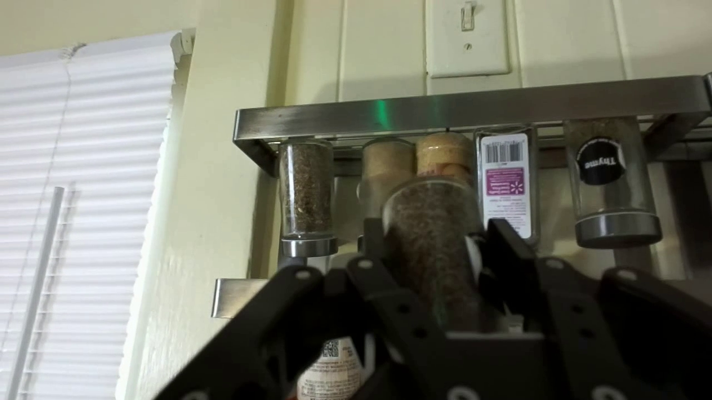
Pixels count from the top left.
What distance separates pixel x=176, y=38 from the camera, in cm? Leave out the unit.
54.6
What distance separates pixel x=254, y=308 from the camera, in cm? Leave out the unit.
10.2
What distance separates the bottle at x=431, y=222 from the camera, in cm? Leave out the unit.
15.5
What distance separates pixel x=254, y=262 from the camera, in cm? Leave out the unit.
34.0
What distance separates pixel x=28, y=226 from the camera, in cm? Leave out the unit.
50.7
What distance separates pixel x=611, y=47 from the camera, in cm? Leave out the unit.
35.9
